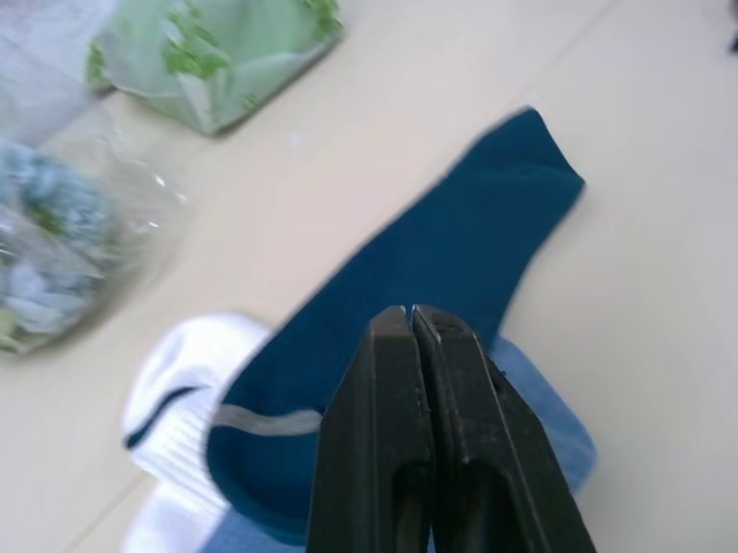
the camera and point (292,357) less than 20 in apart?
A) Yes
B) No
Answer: A
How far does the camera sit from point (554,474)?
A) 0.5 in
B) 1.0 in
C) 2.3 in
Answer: C
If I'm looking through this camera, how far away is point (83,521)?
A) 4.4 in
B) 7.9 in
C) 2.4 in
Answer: B
